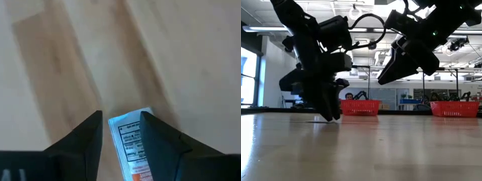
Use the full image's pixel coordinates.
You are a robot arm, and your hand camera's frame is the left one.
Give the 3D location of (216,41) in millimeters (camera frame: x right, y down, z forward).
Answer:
(63, -32, 112)

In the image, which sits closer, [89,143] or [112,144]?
[89,143]

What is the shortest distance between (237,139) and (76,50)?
4.73 inches

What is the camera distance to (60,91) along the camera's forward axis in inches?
4.40

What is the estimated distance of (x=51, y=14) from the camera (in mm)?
118

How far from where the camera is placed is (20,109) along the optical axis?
4.32 inches

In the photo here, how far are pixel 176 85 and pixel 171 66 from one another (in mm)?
13

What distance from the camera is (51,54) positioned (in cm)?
11.5

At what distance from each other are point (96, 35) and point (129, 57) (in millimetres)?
29

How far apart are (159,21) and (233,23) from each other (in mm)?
47

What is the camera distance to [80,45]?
0.379ft

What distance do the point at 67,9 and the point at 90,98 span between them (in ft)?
0.224

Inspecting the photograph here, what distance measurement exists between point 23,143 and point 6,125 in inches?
0.68

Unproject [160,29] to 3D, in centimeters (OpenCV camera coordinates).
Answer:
(2.8, -4.3, 11.7)

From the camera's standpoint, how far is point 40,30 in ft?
0.383

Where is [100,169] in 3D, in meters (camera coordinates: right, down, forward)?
(-0.013, 0.053, 0.108)

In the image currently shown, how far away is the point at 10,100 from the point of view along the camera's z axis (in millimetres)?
110

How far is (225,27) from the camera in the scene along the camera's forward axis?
4.43 inches

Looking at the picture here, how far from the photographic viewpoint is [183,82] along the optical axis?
111 mm

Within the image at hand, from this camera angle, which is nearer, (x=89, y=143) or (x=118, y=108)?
(x=89, y=143)

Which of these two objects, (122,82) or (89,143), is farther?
(122,82)
